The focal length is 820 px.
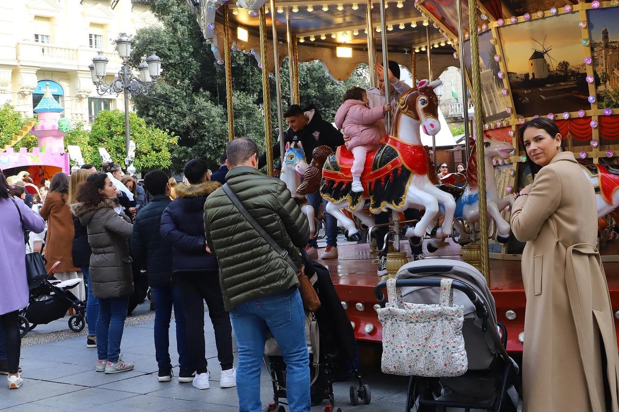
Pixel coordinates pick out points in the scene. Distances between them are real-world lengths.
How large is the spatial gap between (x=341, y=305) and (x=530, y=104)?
4048 millimetres

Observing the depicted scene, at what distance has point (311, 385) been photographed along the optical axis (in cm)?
581

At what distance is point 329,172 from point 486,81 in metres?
2.26

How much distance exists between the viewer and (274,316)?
16.9 feet

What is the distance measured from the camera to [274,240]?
5.13 m

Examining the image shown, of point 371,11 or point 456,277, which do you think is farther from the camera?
point 371,11

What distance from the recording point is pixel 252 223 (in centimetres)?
509

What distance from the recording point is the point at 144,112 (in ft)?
96.2

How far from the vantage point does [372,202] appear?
26.2 feet

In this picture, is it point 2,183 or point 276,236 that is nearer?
point 276,236

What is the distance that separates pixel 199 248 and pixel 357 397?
1.72 meters

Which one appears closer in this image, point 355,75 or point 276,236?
point 276,236

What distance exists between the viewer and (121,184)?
12.0 metres

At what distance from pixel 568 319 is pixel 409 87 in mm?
5548

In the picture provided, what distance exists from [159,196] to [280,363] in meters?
2.32

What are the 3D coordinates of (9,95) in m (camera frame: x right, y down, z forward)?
(-15.58, -5.76, 43.18)

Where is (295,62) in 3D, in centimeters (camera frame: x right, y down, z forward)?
(-21, -215, 1236)

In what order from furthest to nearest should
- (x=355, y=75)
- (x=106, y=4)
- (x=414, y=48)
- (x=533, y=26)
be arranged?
(x=106, y=4)
(x=355, y=75)
(x=414, y=48)
(x=533, y=26)

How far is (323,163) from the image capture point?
947 centimetres

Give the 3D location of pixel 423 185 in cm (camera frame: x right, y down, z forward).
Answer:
(109, -20, 787)

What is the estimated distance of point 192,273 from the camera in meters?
6.77

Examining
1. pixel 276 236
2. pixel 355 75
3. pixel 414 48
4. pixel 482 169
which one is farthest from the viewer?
pixel 355 75

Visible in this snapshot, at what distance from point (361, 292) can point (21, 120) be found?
114 feet
